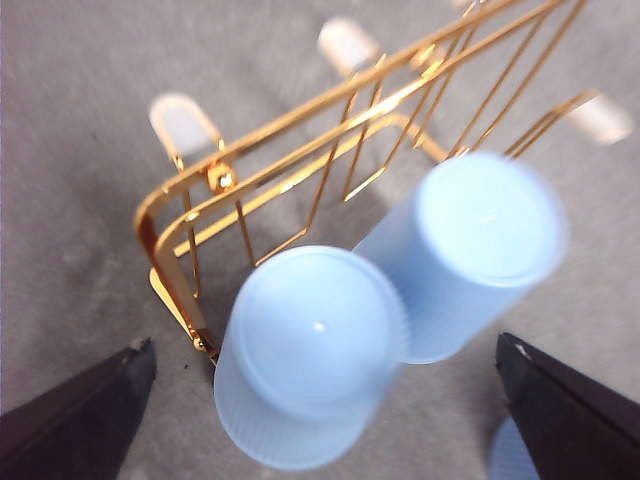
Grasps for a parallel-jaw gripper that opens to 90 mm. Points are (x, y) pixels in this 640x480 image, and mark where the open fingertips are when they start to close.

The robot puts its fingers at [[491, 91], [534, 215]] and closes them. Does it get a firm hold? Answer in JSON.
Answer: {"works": false, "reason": "slips"}

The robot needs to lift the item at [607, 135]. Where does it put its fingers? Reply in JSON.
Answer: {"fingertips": [[510, 123], [600, 152]]}

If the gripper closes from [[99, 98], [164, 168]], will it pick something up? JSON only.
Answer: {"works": false, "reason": "finger_hits_object"}

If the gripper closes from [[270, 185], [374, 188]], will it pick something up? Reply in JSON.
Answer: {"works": false, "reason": "misses"}

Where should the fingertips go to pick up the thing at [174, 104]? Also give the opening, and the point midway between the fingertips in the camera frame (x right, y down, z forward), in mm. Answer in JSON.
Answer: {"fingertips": [[142, 183], [233, 147]], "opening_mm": 41, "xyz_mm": [-58, -32, 193]}

